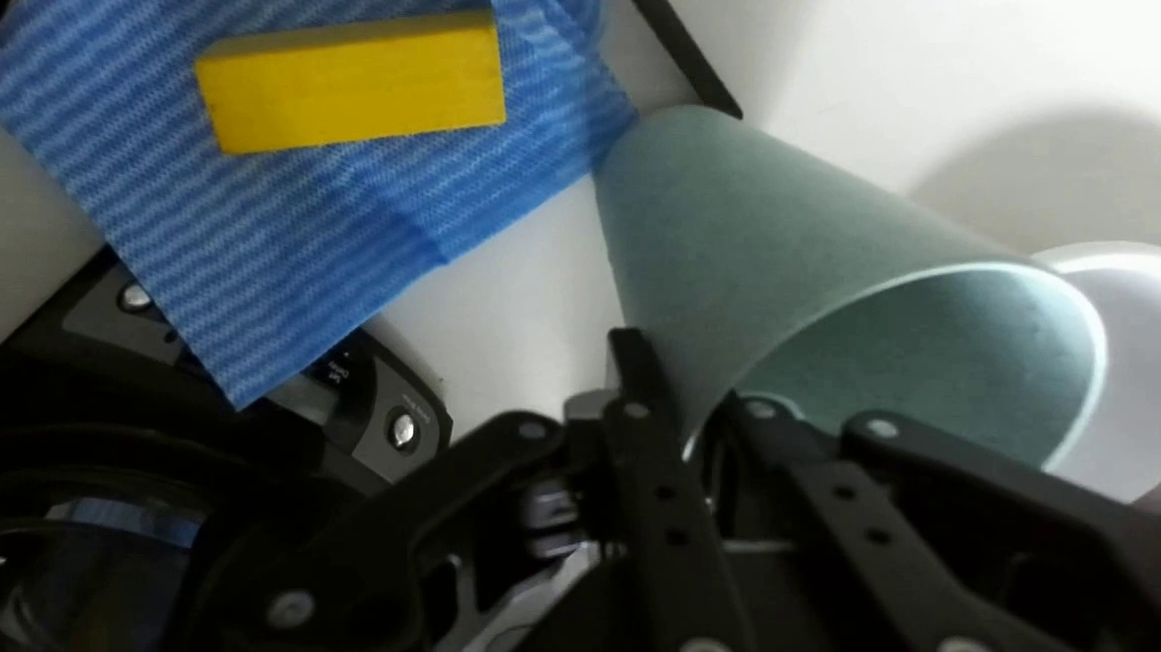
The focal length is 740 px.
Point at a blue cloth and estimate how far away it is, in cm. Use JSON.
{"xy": [272, 242], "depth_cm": 24.4}
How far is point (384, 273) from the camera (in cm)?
25.2
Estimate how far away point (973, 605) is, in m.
0.076
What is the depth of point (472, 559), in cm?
10.9
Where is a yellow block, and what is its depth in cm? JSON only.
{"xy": [356, 82], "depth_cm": 20.2}
